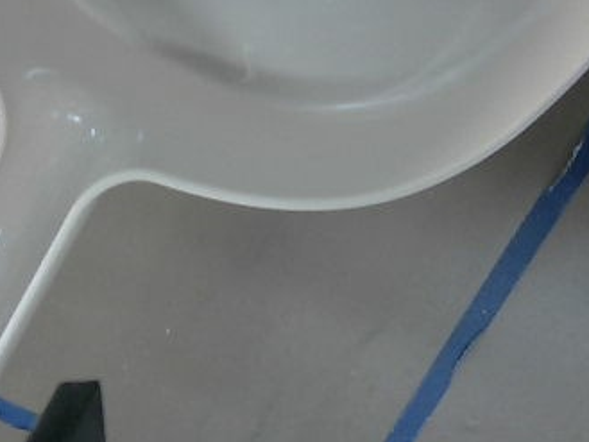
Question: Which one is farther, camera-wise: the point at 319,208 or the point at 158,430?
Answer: The point at 158,430

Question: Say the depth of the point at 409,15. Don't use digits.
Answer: Ten inches

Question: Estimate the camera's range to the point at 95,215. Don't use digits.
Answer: Twelve inches

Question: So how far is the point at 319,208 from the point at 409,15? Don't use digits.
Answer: Three inches

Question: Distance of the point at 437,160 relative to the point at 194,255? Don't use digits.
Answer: Four inches

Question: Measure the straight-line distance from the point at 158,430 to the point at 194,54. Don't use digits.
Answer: Six inches

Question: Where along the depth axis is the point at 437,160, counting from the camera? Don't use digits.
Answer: Nine inches

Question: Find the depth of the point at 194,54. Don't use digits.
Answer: Eleven inches

